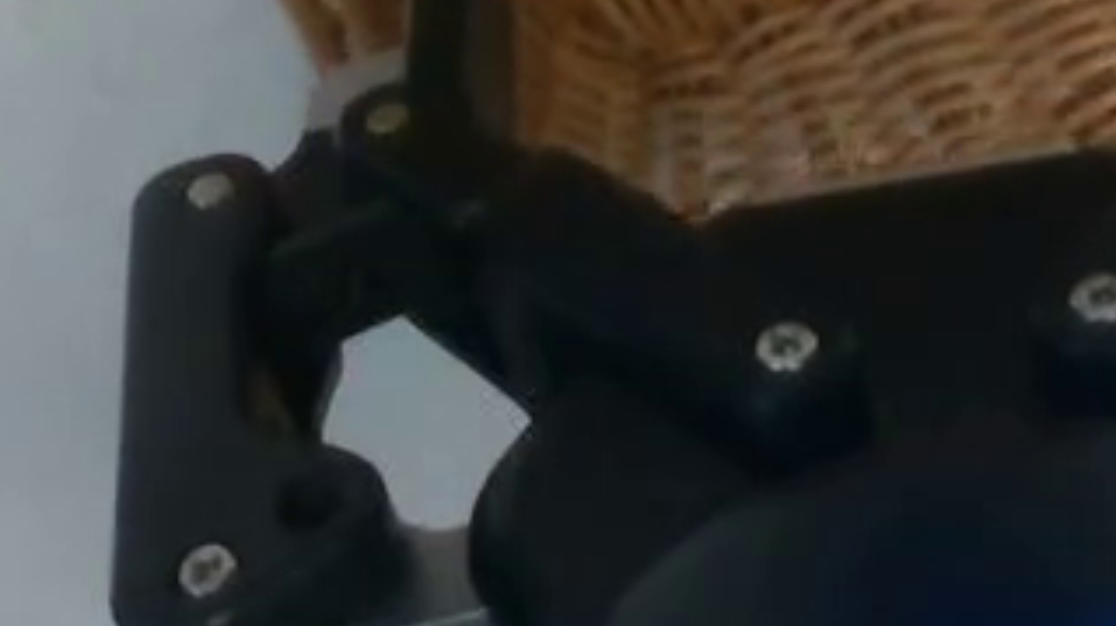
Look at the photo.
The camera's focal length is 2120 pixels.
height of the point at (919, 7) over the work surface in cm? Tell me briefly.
The point at (919, 7) is 1.5 cm above the work surface.

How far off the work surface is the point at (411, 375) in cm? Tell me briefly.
Relative to the work surface, the height of the point at (411, 375) is 0.0 cm.

